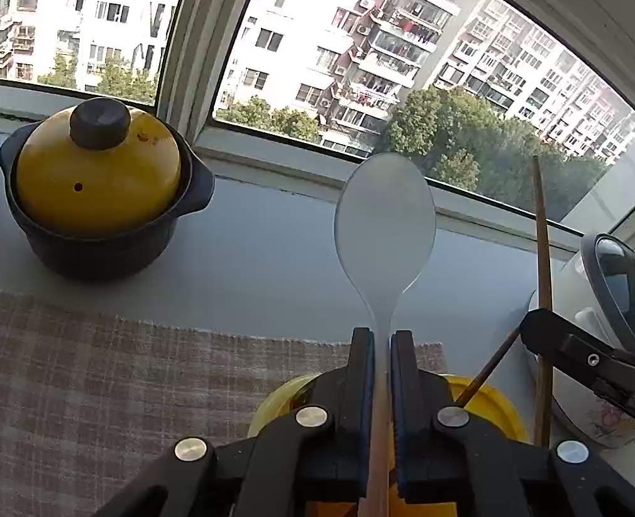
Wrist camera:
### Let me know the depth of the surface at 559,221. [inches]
25.8 in

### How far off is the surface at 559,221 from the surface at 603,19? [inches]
18.1 in

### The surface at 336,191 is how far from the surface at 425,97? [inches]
6.6 in

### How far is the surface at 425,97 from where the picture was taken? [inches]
17.3 in

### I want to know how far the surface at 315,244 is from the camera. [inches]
16.4 in

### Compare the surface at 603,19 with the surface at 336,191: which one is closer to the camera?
the surface at 603,19

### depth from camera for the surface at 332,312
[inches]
14.4 in

